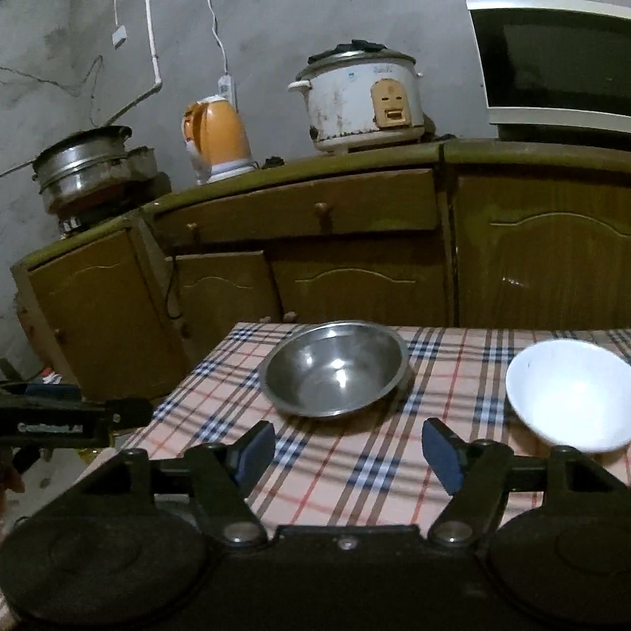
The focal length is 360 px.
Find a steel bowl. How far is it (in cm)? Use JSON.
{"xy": [334, 369], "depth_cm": 46.1}
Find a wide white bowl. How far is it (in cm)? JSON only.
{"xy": [576, 393], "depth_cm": 33.3}
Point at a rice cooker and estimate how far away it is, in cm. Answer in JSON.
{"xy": [360, 102], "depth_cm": 63.5}
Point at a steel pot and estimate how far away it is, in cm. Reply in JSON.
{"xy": [89, 165], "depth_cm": 75.2}
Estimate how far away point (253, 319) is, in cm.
86.7
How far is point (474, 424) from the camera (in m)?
0.353
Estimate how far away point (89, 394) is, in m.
0.990
